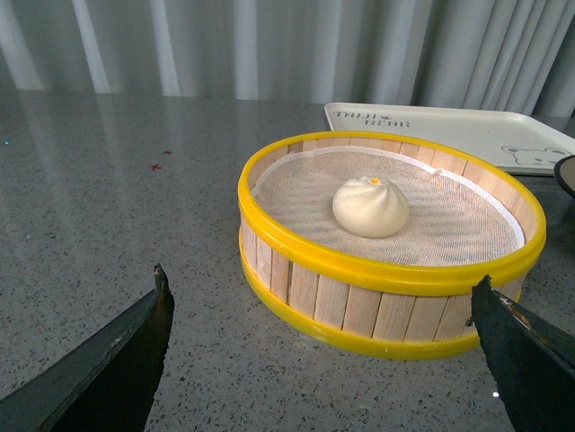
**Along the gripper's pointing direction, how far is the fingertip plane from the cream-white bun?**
Around 150 mm

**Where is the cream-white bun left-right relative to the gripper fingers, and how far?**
Right: 51 mm

